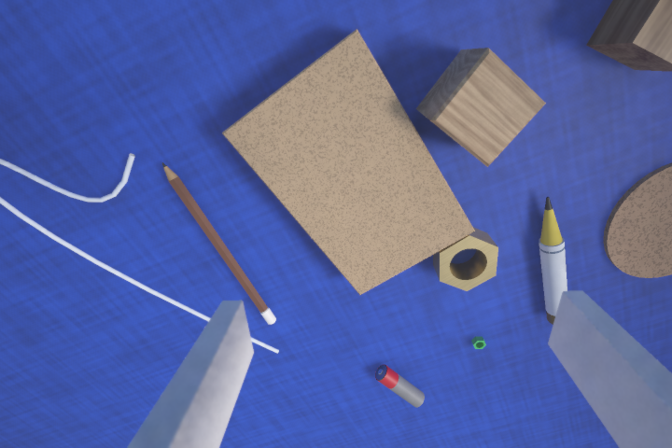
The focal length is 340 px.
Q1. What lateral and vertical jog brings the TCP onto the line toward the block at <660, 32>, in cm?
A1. right by 12.7, up by 7.6

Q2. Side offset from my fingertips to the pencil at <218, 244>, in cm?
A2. left by 10.5

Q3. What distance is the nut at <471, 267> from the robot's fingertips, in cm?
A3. 16.4

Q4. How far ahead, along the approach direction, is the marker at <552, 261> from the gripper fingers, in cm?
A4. 12.7

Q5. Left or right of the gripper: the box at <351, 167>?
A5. left

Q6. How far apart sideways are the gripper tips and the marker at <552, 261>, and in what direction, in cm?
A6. right by 12.2

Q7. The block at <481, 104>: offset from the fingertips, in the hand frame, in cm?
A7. right by 4.6, up by 4.6, forward by 9.5

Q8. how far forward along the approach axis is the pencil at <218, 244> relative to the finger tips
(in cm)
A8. 13.2

